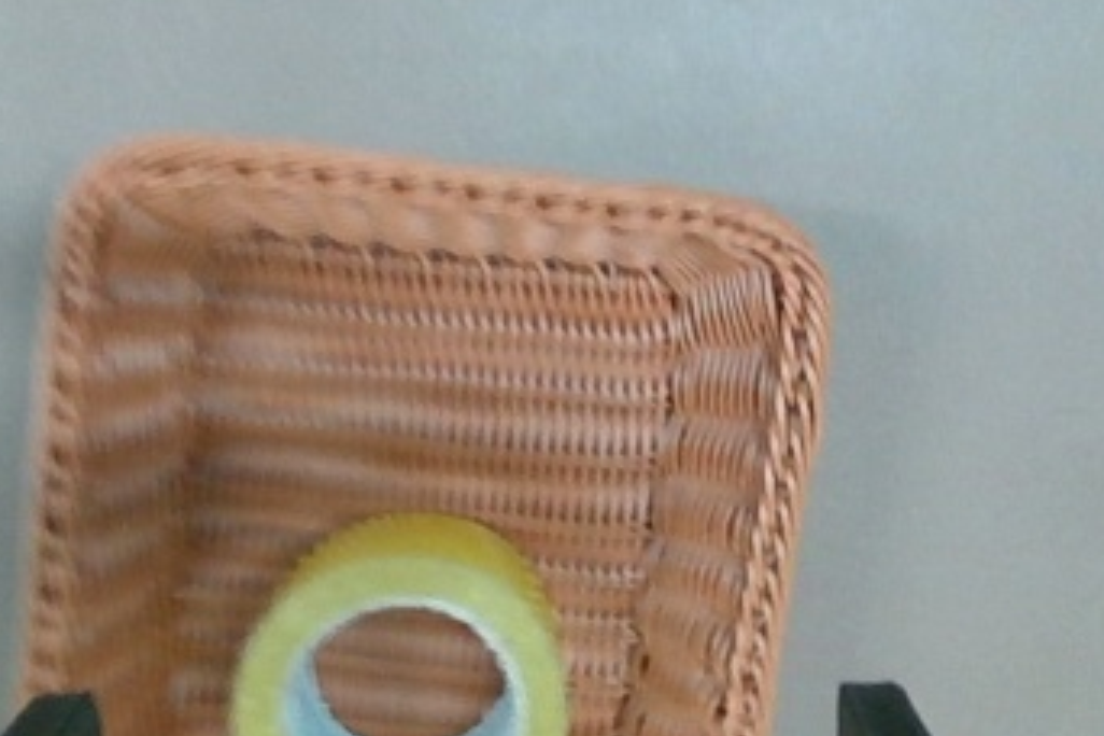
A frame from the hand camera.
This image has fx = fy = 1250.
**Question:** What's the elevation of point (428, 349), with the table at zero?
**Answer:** 0.0 cm

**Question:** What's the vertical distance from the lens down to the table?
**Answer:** 44.2 cm

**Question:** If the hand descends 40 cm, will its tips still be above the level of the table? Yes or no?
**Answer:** No

